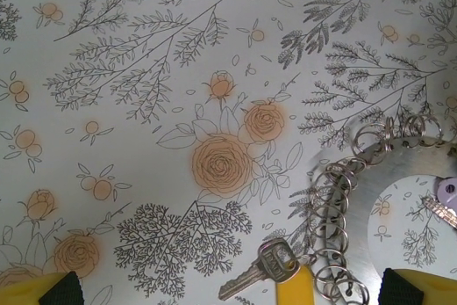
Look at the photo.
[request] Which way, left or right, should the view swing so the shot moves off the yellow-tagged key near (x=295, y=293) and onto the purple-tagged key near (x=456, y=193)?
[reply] right
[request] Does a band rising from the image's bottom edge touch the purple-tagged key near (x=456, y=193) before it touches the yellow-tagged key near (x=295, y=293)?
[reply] no
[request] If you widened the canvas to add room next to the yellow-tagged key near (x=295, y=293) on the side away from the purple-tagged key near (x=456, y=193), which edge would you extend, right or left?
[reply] left
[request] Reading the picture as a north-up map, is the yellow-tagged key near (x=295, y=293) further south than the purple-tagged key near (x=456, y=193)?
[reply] yes
